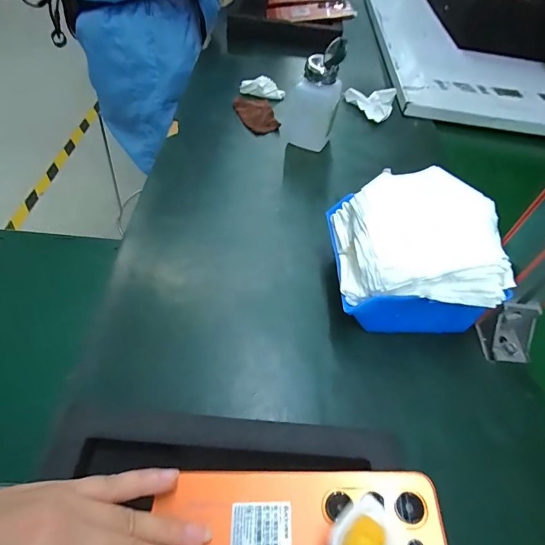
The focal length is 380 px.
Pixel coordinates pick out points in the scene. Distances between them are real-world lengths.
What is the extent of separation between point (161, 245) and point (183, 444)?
0.696 ft

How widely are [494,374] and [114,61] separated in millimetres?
938

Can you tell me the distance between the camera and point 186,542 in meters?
0.21

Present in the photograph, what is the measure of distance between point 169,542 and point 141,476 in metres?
0.04

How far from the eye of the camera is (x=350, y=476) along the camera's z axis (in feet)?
0.78

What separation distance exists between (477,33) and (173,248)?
0.75m

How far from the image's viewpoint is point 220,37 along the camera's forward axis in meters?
0.72

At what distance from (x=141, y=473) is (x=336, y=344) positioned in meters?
0.19

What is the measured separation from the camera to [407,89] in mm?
621

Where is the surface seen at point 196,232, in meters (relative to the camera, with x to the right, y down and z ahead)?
(-0.082, -0.043, 0.415)

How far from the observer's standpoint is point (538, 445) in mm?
295

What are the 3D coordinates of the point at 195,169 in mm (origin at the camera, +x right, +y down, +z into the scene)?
(-93, -125, 464)

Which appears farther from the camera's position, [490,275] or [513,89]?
[513,89]

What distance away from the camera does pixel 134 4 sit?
80.9 cm

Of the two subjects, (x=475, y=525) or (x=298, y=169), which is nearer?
(x=475, y=525)

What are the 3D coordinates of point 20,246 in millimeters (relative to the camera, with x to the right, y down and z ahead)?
(-453, -47, 692)

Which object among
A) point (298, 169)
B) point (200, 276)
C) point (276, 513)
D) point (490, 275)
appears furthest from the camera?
point (298, 169)

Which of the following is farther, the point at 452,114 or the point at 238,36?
the point at 238,36

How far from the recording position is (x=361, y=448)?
252 mm

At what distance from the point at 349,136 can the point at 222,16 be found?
16.07 inches

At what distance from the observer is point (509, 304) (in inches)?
13.19

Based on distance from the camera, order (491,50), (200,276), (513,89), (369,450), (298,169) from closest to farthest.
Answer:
1. (369,450)
2. (200,276)
3. (298,169)
4. (513,89)
5. (491,50)

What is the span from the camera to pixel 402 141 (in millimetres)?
582
